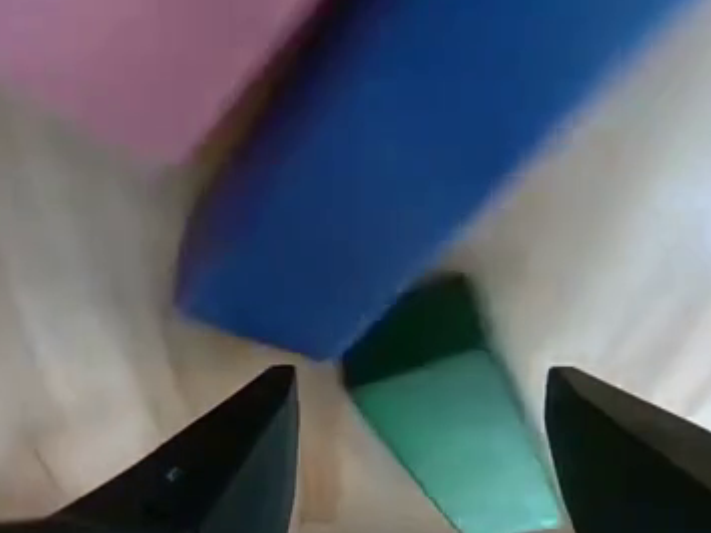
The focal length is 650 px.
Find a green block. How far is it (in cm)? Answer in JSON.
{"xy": [425, 373], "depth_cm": 10.3}
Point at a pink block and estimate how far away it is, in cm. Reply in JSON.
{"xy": [117, 17], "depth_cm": 5.5}
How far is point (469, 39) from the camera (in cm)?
6.3
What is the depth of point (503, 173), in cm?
7.6
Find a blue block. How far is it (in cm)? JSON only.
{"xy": [499, 11], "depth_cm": 6.2}
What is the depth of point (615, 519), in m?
0.083
